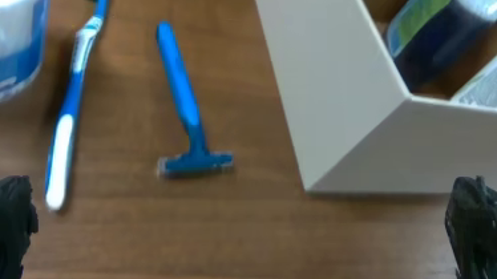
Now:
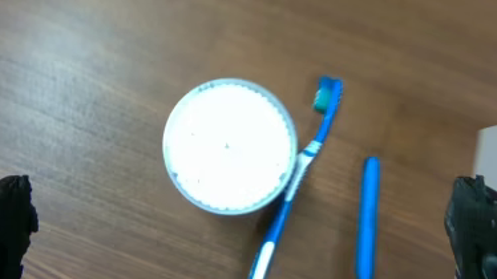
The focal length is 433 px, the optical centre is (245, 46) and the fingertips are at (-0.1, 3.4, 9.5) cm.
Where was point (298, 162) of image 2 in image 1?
[80, 37]
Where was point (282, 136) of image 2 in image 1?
out of view
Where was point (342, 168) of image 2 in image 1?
[133, 43]
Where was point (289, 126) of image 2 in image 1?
out of view
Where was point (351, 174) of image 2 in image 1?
[145, 47]
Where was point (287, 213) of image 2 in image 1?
[81, 87]
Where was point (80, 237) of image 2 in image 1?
out of view
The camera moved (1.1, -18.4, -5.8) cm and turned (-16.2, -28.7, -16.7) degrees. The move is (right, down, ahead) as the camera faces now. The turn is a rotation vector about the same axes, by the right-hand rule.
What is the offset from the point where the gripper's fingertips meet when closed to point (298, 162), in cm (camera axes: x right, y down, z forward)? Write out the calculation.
Same point in image 1: (80, 37)
Lens distortion: small
Corrected for the turn = (80, 37) rotated by (16.2, 28.7, 16.7) degrees = (328, -103)
Parallax in y = -103 - 162 = -265 px
Pixels from centre = -103 - 46 = -149 px
Depth = (focal length * move down - pixels from centre * move ahead) / parallax = (433 * (-18.4) - (-149) * (-5.8)) / (-265) = (-7967.2 - 864.2) / (-265) = -8831.4 / (-265) = 33.3 cm
Right of the camera = (x - centre x) * depth / focal length = (298 - 245) * 33.3 / 433 = 4.1 cm
Down from the camera = (y - centre y) * depth / focal length = (162 - 46) * 33.3 / 433 = 8.9 cm
From the fingertips = (right, down, depth) - fingertips = (4.1, 8.9, 33.3) - (-0.1, 3.4, 9.5) = (4.2, 5.5, 23.8) cm
If I closed now, would that point be between the fingertips? no
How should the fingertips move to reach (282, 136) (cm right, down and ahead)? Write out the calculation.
Same point in image 1: out of view, so can't triangulate
Depth by eye: about 26.9 cm
Right of the camera = (x - centre x) * depth / focal length = (282 - 245) * 26.9 / 433 = 2.3 cm
Down from the camera = (y - centre y) * depth / focal length = (136 - 46) * 26.9 / 433 = 5.6 cm
From the fingertips = (right, down, depth) - fingertips = (2.3, 5.6, 26.9) - (-0.1, 3.4, 9.5) = (2.4, 2.2, 17.4) cm
If I closed now, would that point be between the fingertips? no
